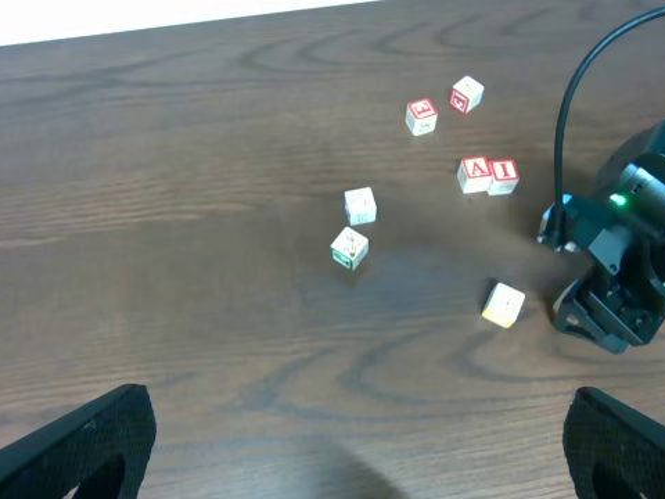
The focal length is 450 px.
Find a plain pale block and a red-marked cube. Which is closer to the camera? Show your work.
Plain pale block: at (507, 298), depth ≈ 45.5 cm
Red-marked cube: at (473, 175), depth ≈ 52.2 cm
Compare the depths: 45.5 < 52.2
Closer to the camera: plain pale block
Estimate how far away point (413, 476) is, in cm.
41.0
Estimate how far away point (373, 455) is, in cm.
41.7
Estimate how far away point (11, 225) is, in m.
0.523
